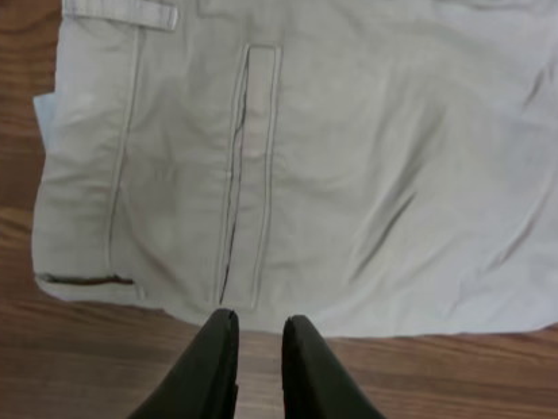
The distance from the fingertips to the cloth at 372,133 is 17 cm.
